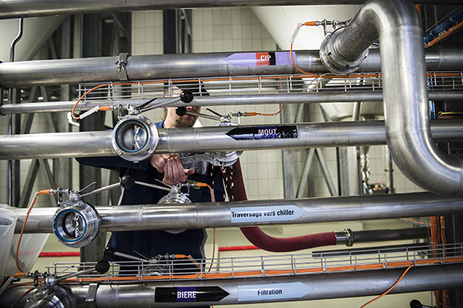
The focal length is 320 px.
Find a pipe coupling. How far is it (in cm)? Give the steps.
Pixel: (337, 59)
Edge pixels: (322, 42), (355, 70)
Span in the image = √((355 − 322)² + (70 − 42)²) = 43 px
Physical span ≈ 14.4 cm
Depth = focal length × physical span ÷ span in the image = 320 × 14.4 ÷ 43 = 107.2 cm
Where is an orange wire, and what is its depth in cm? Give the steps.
Pixel: (24, 224)
Edge pixels: (16, 266), (40, 191)
Span in the image = √((40 − 16)² + (266 − 191)²) = 79 px
Physical span ≈ 26.9 cm
Depth = focal length × physical span ÷ span in the image = 320 × 26.9 ÷ 79 = 109.0 cm
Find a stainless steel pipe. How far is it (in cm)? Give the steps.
Pixel: (380, 235)
Edge pixels: (336, 238), (427, 232)
Span in the image = √((427 − 336)² + (238 − 232)²) = 91 px
Physical span ≈ 45.8 cm
Depth = focal length × physical span ÷ span in the image = 320 × 45.8 ÷ 91 = 161.1 cm
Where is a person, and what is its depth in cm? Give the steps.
Pixel: (153, 196)
Edge pixels: (151, 256), (185, 85)
Span in the image = √((185 − 151)² + (256 − 85)²) = 174 px
Physical span ≈ 79.6 cm
Depth = focal length × physical span ÷ span in the image = 320 × 79.6 ÷ 174 = 146.4 cm
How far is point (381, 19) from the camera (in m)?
0.81
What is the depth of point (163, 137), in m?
1.05
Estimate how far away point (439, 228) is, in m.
1.48
